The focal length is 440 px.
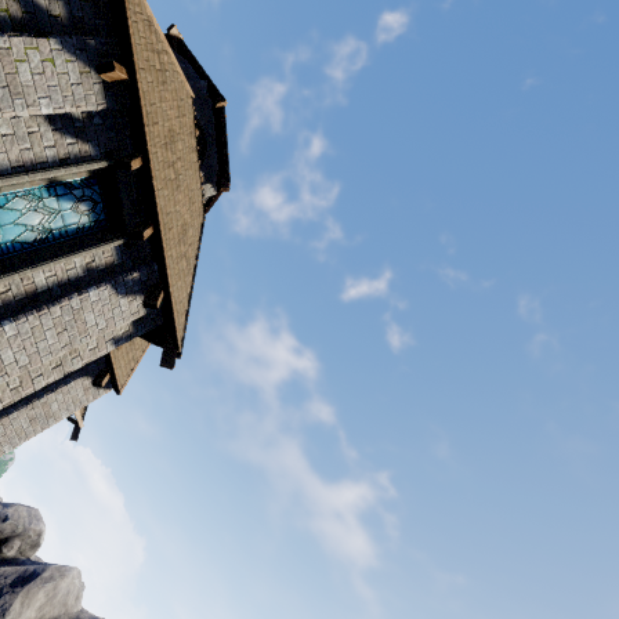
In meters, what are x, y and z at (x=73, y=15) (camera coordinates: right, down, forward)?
(-3.60, -4.41, 6.61)

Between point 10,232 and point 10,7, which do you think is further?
point 10,232

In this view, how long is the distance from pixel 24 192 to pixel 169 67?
13.5ft

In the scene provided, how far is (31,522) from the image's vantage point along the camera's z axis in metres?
7.19

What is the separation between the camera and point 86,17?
6.76 m

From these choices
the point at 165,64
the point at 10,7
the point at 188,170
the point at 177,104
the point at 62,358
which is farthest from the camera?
the point at 188,170

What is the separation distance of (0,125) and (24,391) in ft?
14.0

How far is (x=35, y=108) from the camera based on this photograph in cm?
627

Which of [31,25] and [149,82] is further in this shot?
[149,82]

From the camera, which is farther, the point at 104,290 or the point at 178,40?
the point at 178,40

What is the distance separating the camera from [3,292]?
6.68 metres

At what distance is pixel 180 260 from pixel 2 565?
21.0 feet

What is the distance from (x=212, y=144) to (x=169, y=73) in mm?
5669

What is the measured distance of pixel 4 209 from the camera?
6583 millimetres

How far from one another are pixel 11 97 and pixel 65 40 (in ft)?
3.98

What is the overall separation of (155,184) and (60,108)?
188cm

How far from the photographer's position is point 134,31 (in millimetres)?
7158

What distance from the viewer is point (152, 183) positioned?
7.93 m

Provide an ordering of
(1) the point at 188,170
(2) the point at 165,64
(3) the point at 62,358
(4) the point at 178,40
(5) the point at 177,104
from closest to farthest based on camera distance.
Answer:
1. (3) the point at 62,358
2. (2) the point at 165,64
3. (5) the point at 177,104
4. (1) the point at 188,170
5. (4) the point at 178,40

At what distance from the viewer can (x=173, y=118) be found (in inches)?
363

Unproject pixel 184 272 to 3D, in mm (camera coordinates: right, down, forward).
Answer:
(-2995, -841, 10166)

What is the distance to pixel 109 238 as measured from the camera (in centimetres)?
805

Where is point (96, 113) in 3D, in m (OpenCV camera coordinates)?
(-3.61, -3.25, 7.27)
